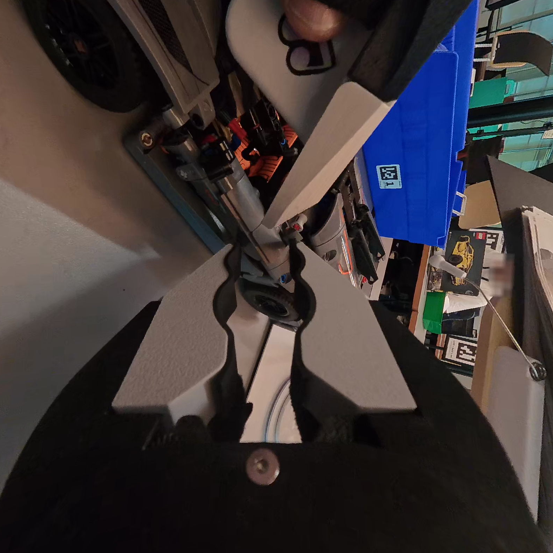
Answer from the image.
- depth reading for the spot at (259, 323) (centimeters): 23.6
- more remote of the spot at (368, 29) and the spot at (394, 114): spot at (394, 114)
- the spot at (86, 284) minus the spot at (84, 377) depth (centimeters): 5.3
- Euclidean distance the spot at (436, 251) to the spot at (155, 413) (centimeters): 201.0
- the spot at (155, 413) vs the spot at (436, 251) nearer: spot at (155, 413)
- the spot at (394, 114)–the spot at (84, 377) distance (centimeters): 37.6
